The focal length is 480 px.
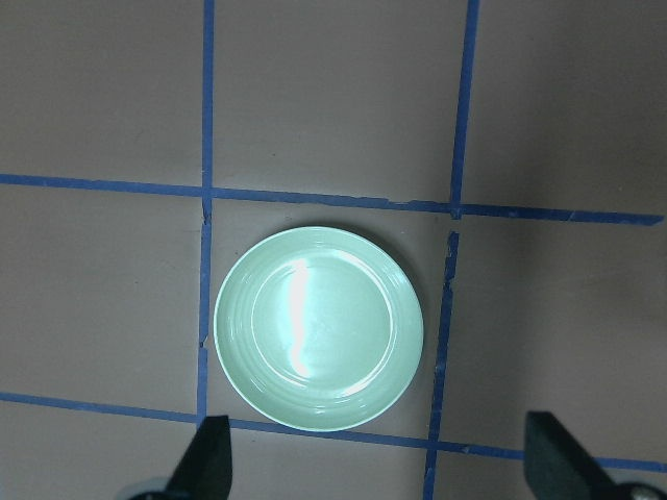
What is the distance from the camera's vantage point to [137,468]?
0.532 meters

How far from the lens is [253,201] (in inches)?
18.75

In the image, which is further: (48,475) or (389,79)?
(48,475)

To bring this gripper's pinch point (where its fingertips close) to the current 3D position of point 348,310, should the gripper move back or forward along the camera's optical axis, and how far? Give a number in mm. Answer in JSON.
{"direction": "forward", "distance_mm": 318}

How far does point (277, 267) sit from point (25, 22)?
347 millimetres

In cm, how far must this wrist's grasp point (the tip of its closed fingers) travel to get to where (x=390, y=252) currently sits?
31.7

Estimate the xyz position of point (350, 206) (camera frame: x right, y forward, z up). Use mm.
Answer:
(12, 468, 41)

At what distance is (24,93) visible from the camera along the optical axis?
483mm

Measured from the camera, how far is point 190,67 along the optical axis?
1.519 feet

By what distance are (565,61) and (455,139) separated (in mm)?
116

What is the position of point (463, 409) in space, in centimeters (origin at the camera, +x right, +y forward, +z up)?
(12.6, 48.6, -16.2)

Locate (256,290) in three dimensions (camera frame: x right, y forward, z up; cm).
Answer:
(-8.1, 48.0, -4.1)

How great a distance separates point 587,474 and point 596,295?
39.2 centimetres

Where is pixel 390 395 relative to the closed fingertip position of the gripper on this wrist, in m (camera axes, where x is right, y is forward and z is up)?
(0.040, 0.315, -0.086)

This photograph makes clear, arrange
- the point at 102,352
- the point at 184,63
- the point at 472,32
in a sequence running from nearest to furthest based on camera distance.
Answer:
the point at 472,32, the point at 184,63, the point at 102,352

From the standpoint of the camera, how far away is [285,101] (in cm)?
45.9

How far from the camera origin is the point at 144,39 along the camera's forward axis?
1.520ft

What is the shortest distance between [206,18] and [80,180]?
0.206 m

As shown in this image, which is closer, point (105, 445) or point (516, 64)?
point (516, 64)

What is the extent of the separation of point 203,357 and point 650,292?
1.458 feet

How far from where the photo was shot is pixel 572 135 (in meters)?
0.439

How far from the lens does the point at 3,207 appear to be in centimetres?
50.2

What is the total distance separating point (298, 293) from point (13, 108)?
345 mm

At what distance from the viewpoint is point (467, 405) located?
19.11 inches

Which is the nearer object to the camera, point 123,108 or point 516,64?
point 516,64

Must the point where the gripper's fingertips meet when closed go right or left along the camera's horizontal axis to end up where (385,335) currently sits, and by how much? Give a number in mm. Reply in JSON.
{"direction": "right", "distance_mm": 35}

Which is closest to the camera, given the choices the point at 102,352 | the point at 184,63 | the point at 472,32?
the point at 472,32
